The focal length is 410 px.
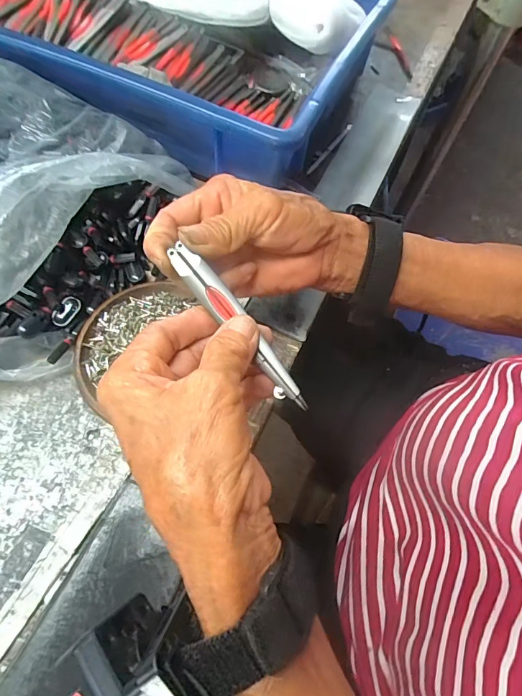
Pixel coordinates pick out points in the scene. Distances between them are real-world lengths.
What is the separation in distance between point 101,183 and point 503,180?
1.486 metres

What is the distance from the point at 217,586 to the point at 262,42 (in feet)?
1.675

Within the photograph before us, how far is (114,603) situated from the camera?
22.5 centimetres

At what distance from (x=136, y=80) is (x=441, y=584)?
39.3 centimetres

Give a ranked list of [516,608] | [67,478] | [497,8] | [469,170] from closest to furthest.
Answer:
[516,608], [67,478], [497,8], [469,170]

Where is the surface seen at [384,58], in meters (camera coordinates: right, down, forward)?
(0.147, -0.344, 0.492)

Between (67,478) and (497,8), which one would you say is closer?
(67,478)

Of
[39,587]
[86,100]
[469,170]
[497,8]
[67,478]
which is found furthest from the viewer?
[469,170]

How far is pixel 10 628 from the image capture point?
22.4 centimetres

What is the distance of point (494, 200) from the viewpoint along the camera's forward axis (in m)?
1.352

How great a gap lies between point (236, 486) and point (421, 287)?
201 mm

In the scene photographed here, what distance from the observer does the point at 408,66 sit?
0.490 m

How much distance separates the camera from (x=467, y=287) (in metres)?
0.282

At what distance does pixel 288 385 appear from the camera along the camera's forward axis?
198 mm

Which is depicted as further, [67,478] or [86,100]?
[86,100]

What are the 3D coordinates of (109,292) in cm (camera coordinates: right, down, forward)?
(-11.5, -4.2, 31.5)

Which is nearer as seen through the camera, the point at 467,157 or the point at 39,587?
the point at 39,587

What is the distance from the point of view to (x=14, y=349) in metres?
0.282

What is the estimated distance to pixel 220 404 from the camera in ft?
0.498

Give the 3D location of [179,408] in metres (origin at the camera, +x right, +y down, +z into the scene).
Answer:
(-0.030, 0.022, 0.153)

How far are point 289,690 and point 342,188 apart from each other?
1.208 ft

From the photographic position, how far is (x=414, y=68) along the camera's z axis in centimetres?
48.9

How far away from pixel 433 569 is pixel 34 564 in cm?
22.5
